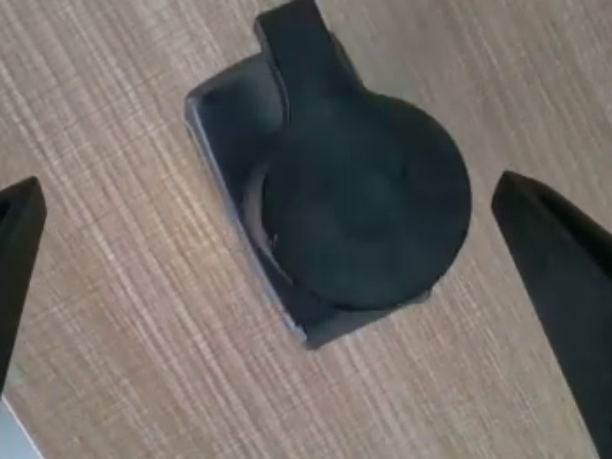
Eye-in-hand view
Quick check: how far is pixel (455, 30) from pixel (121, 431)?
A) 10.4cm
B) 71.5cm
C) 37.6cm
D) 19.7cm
D

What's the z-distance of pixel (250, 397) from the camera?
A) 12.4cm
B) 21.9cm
B

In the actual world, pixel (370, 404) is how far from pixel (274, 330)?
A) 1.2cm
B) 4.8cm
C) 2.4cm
B

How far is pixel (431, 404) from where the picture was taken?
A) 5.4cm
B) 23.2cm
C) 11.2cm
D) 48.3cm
B

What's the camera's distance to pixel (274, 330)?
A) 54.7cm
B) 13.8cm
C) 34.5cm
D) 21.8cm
D

